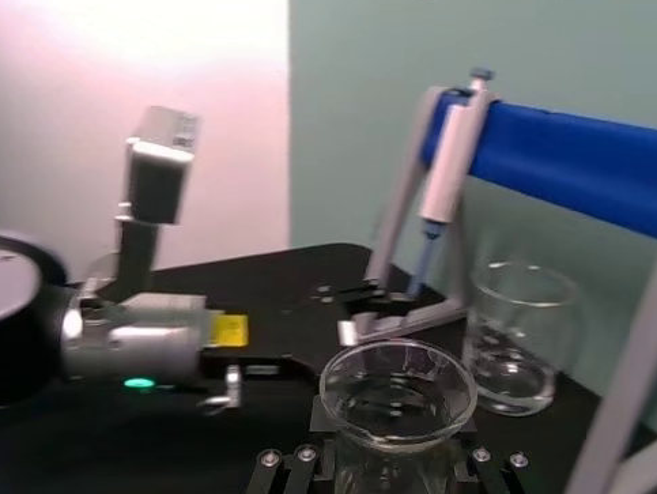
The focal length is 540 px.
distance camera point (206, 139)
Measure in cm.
102
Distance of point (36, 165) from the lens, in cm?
92
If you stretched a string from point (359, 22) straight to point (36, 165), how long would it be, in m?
0.58
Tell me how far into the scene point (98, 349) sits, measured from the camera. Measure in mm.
317
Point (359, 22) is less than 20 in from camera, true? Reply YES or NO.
NO
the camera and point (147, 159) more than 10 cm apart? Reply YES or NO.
YES
